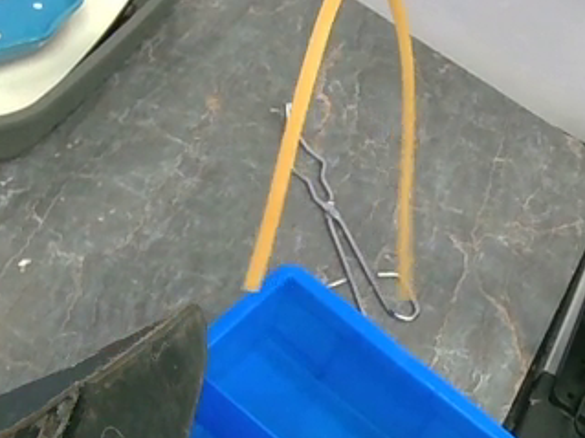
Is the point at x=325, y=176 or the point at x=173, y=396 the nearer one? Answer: the point at x=173, y=396
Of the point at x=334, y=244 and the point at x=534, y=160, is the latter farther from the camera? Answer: yep
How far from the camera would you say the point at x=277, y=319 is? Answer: about 51.0 cm
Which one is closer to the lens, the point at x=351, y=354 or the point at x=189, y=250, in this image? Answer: the point at x=351, y=354
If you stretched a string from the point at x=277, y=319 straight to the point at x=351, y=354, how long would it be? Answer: about 6.0 cm
